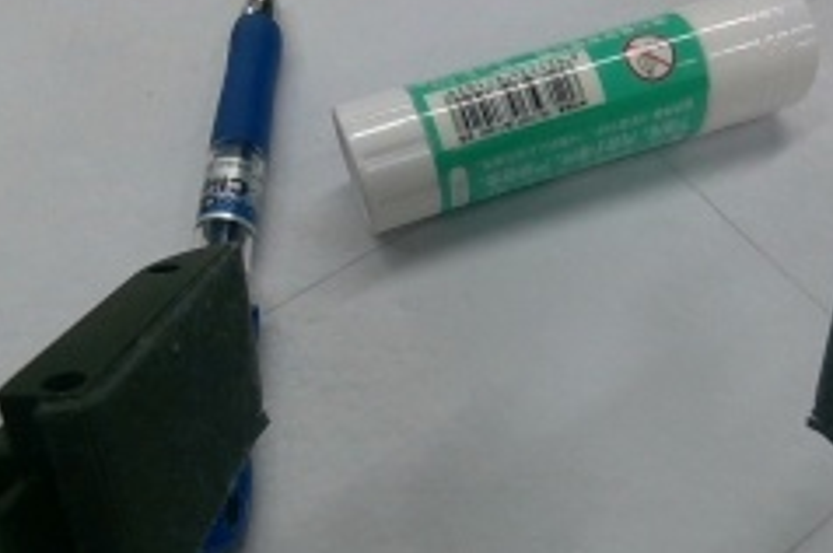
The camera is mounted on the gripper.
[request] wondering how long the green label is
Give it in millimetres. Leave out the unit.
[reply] 56
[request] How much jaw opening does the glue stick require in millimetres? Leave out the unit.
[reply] 23
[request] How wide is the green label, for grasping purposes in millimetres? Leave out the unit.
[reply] 23
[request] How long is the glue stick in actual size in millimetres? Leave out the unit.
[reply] 97
